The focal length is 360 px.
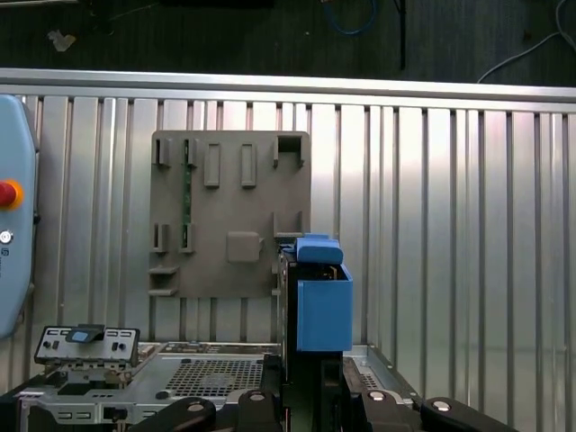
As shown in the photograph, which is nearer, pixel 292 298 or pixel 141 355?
pixel 292 298

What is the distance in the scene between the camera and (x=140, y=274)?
0.46m

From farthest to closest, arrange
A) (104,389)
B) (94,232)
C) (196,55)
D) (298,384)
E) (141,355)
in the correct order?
(196,55), (94,232), (141,355), (104,389), (298,384)

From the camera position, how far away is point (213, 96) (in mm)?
474

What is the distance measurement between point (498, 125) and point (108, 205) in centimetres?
53.7

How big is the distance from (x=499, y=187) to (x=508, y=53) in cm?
119.5

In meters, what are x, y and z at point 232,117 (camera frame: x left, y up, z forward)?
(0.074, 0.137, 0.474)

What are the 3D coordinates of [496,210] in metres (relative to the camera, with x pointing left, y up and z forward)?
(-0.283, 0.014, 0.481)

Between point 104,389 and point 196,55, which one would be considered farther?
point 196,55

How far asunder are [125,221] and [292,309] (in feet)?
1.31

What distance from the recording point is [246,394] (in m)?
0.11

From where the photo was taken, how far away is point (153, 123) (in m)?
0.47

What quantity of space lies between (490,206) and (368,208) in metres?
0.17

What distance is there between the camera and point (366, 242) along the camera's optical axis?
0.47m

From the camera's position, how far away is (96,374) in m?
0.33

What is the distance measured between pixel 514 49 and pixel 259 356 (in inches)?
60.80

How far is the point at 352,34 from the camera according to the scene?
132.4 centimetres

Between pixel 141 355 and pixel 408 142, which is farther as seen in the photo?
pixel 408 142

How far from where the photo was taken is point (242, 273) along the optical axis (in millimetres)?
460

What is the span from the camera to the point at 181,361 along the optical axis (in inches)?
15.13

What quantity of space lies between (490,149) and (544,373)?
310 millimetres

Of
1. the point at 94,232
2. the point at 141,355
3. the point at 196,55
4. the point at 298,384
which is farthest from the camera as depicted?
the point at 196,55

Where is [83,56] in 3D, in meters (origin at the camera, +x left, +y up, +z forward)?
(0.756, 0.606, 1.297)
